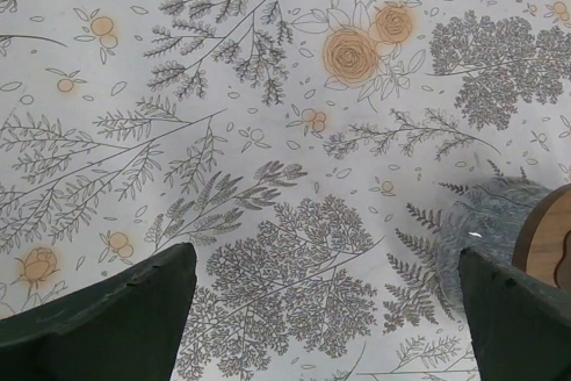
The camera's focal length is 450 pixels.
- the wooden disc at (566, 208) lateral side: Right.
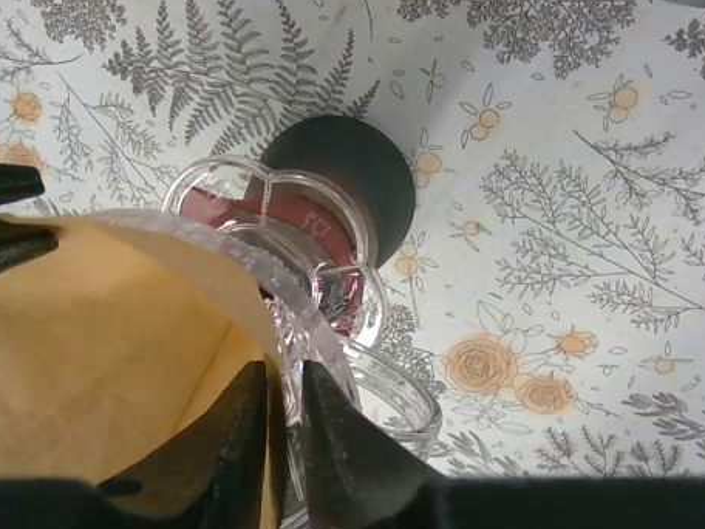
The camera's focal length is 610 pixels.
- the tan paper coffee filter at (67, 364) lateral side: Left.
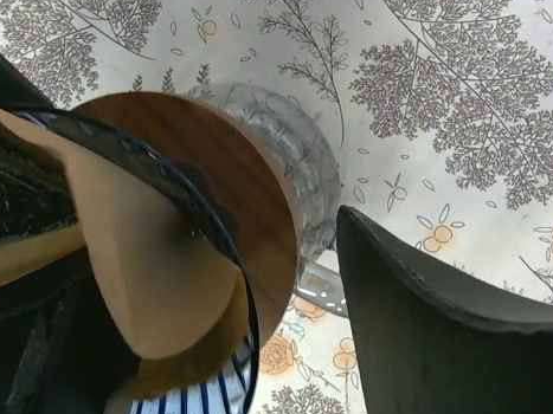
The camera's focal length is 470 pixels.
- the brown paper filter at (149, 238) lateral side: Left.
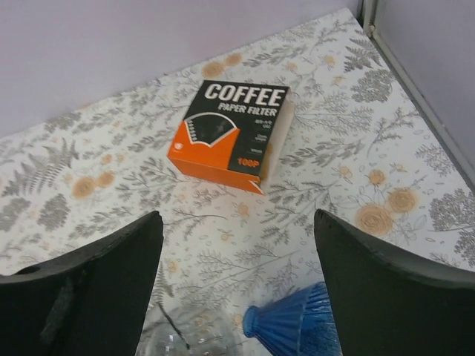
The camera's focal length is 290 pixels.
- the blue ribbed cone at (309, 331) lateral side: Right.
